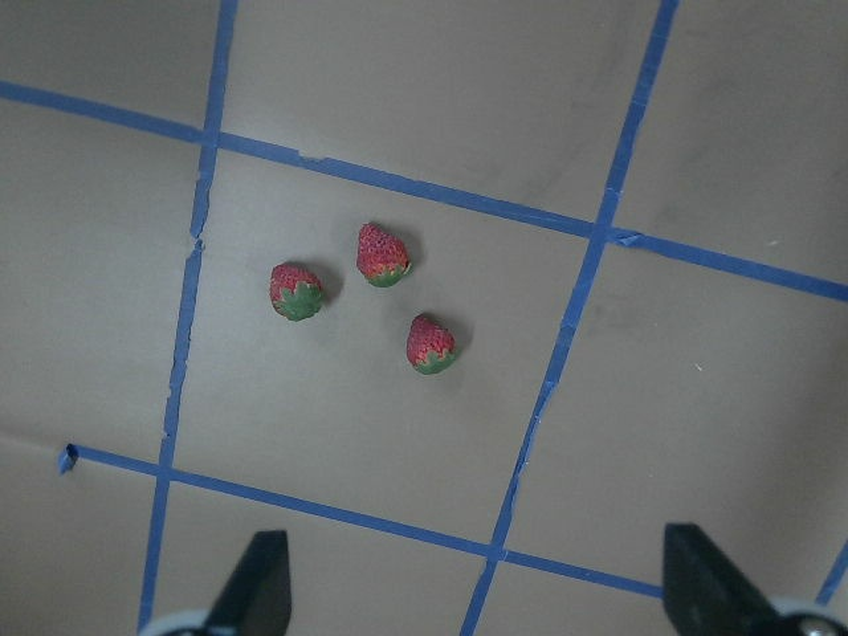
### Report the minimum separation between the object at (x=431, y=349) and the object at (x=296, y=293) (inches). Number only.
2.2

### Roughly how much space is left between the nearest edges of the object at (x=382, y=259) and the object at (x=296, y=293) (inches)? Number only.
1.1

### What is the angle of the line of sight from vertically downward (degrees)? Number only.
16

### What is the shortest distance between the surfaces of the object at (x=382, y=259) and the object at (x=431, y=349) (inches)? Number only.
1.2

